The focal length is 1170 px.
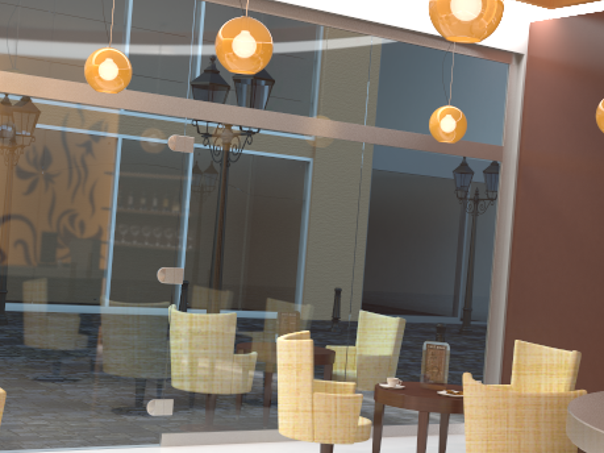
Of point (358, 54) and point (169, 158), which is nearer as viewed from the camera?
point (169, 158)

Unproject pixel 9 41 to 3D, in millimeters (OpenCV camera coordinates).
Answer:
(-2001, -1271, 8244)

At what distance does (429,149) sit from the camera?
33.4ft

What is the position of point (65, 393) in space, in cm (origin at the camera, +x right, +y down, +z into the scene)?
(-169, 120, 853)

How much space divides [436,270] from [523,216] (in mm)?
982

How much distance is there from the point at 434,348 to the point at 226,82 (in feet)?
8.77

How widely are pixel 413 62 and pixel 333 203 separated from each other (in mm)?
1464

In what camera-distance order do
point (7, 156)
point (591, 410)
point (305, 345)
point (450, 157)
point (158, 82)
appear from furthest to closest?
point (450, 157) → point (158, 82) → point (7, 156) → point (305, 345) → point (591, 410)

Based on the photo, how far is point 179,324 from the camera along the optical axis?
8.98m

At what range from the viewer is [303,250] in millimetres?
9537

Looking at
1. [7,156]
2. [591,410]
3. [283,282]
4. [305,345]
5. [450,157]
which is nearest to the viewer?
[591,410]

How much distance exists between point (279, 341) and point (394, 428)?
8.79ft

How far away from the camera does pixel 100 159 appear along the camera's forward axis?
862 cm

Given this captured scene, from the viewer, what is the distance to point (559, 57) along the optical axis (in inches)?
403

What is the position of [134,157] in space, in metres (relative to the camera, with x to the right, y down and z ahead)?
(-1.23, -0.51, 8.75)

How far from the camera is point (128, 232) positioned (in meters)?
8.74

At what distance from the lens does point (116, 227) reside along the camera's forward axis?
8692mm

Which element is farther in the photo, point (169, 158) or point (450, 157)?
point (450, 157)

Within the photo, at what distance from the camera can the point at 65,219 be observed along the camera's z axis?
8491 mm

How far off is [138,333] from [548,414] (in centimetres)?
391

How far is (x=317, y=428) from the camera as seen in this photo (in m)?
7.57

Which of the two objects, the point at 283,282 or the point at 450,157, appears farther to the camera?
the point at 450,157

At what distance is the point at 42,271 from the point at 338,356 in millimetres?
2631
